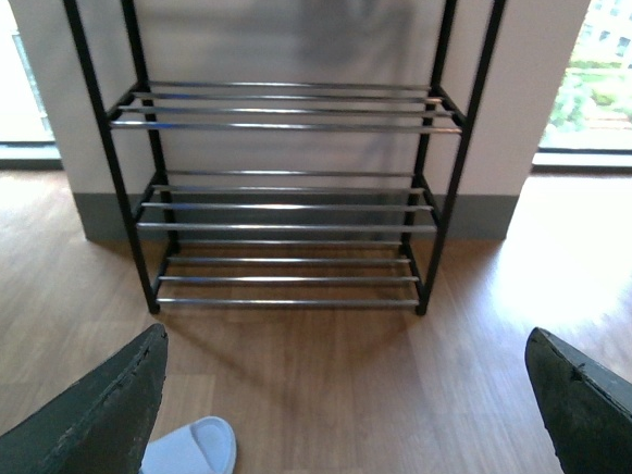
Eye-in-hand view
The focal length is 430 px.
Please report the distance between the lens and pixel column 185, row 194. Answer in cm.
91 cm.
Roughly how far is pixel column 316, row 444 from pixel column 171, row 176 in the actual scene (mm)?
579 mm.
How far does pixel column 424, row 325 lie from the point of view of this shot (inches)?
30 in.
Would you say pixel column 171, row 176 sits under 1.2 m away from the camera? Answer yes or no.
Yes.
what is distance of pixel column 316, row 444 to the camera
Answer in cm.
59 cm.
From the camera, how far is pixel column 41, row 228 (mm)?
969 mm.
